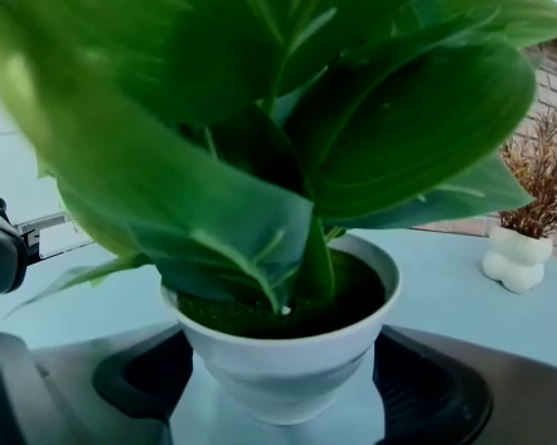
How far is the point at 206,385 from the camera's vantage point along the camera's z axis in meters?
0.106

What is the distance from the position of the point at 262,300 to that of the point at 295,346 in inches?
1.08

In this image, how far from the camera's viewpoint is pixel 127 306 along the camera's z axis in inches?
7.44

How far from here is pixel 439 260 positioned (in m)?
0.255

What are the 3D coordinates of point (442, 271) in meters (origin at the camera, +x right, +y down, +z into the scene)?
(0.243, 0.070, 0.222)

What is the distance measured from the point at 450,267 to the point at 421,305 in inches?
5.03

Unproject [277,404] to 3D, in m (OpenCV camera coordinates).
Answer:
(-0.001, 0.074, 0.058)

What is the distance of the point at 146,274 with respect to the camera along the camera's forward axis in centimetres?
27.0

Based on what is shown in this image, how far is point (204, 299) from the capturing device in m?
0.068

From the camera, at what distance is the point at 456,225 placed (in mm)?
385

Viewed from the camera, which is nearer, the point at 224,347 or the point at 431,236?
the point at 224,347

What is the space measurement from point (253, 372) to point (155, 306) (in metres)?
0.210

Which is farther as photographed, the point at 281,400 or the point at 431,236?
the point at 431,236

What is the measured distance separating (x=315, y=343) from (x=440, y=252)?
0.372 meters

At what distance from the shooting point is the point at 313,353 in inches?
1.68

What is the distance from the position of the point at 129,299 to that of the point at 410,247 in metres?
0.464

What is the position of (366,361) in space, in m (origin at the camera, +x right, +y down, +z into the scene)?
(0.070, 0.110, 0.121)

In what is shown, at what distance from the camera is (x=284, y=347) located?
4.1 centimetres

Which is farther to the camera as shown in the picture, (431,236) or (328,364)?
(431,236)

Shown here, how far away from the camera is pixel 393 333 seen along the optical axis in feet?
0.201

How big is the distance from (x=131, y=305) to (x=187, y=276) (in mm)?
220
